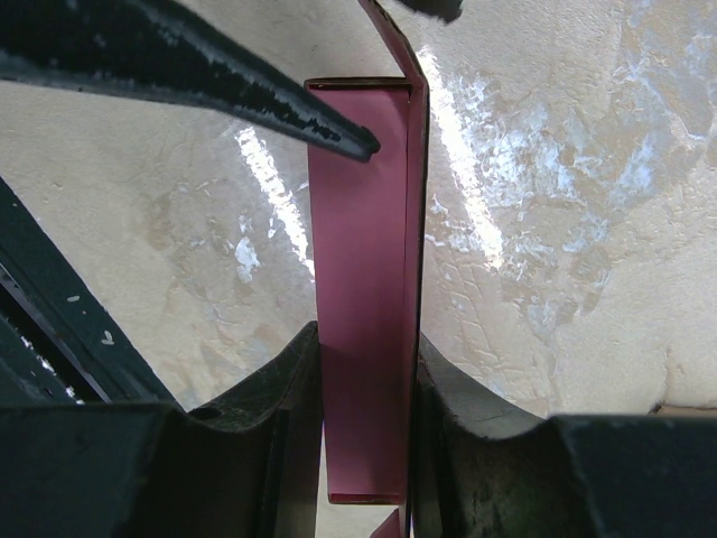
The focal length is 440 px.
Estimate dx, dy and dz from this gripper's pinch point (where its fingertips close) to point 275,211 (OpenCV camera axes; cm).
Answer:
(-3.8, -4.5, 3.7)

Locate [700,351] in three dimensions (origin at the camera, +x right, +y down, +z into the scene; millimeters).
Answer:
(167, 38, 219)

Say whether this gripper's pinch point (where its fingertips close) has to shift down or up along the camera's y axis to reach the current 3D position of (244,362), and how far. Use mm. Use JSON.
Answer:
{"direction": "down", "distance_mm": 24}

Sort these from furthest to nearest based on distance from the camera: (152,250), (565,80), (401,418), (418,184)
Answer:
(152,250) → (565,80) → (401,418) → (418,184)

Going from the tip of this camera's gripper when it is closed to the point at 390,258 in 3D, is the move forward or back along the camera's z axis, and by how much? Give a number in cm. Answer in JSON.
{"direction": "back", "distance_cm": 3.8}

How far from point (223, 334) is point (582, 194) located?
17.3 centimetres

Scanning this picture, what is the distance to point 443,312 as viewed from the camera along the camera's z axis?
0.21 m

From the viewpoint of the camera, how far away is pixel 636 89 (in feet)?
0.56

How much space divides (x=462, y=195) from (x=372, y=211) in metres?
0.09

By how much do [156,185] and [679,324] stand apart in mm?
249

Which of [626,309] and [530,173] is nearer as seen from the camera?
[530,173]

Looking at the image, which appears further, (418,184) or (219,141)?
(219,141)

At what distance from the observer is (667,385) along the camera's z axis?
0.743 feet

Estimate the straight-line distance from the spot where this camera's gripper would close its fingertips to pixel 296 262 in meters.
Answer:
0.06

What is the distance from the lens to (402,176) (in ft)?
0.34

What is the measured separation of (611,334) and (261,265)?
17.0 centimetres

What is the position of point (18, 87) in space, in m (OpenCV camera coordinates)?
(-0.132, -0.071, 0.165)

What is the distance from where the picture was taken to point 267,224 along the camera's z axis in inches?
7.41

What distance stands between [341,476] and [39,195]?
0.544 ft

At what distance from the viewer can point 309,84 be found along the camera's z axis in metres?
0.10

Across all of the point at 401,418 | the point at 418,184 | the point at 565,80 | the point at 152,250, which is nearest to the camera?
the point at 418,184

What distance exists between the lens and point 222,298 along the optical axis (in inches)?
7.93

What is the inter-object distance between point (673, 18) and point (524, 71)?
0.06m

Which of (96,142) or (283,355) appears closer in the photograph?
(283,355)

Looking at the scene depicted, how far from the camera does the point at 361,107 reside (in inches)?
3.82

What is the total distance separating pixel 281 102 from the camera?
0.07m

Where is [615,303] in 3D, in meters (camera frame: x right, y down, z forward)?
(0.117, 0.013, 0.207)
